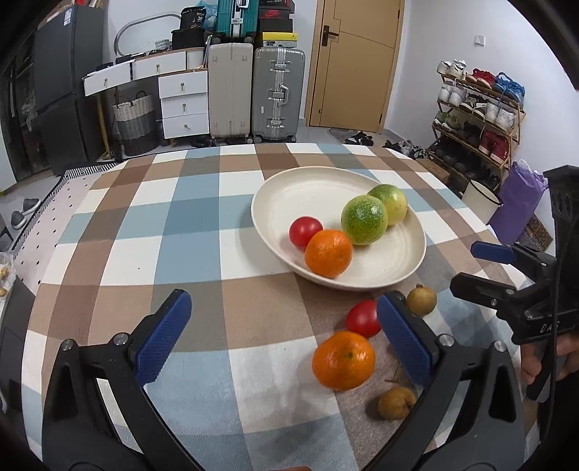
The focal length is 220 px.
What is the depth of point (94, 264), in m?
0.197
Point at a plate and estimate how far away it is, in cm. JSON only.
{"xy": [316, 192], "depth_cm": 33.3}
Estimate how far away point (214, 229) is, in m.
0.266
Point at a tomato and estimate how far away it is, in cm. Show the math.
Pixel: (302, 229)
Edges: (292, 243), (314, 218)
Apparent size = √((314 − 292)² + (243 − 218)²) = 33 px
True size ≈ 3.5 cm
Depth = focal length × true size / apparent size = 220 × 3.5 / 33 = 23.3 cm
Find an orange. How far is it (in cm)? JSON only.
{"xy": [344, 360], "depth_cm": 12.8}
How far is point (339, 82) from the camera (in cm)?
200.9
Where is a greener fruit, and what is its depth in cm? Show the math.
Pixel: (364, 216)
Edges: (350, 200), (379, 238)
Apparent size = √((379 − 350)² + (238 − 200)²) = 48 px
True size ≈ 5.3 cm
Depth = focal length × true size / apparent size = 220 × 5.3 / 48 = 24.3 cm
